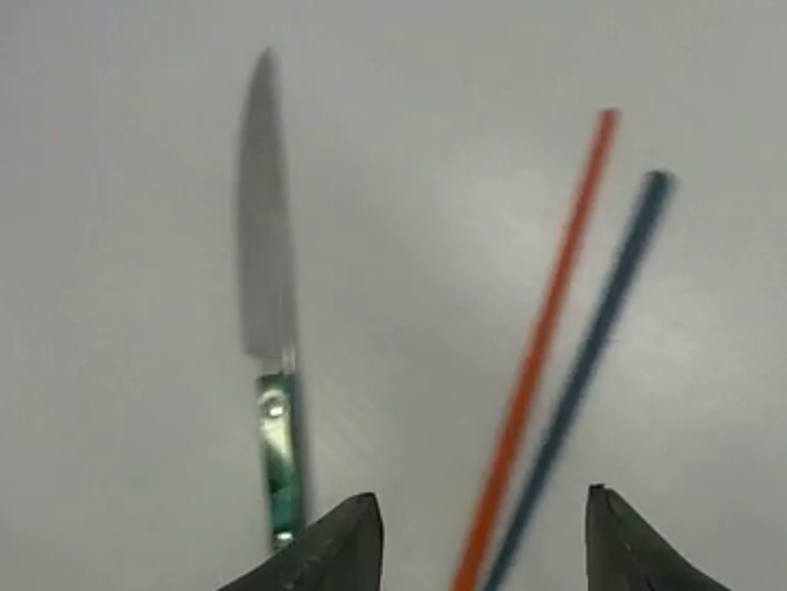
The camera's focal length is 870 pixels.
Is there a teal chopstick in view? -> yes
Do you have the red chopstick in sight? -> yes
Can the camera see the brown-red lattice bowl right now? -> no
